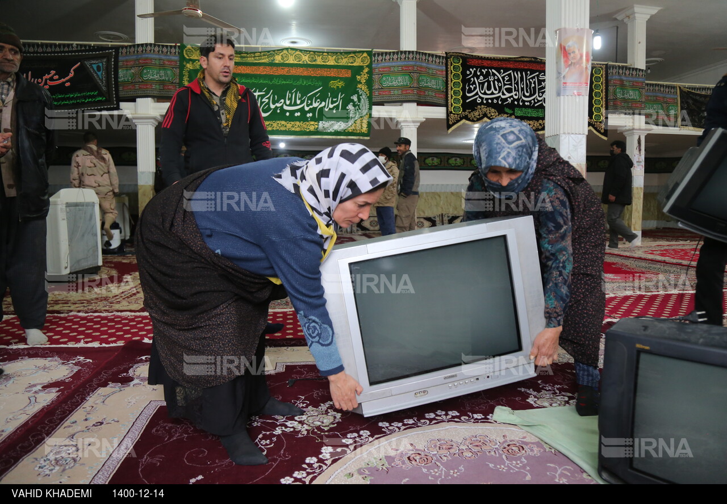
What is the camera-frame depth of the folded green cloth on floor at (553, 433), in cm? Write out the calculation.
Opposite edges: (493, 414), (607, 483)
Physical size across the view ≈ 40.9 cm
Apparent size = √((607 - 493)² + (483 - 414)²) = 133 px
Focal length ≈ 490 px
Distance = focal length · physical size / apparent size = 490 · 40.9 / 133 = 150.7 cm
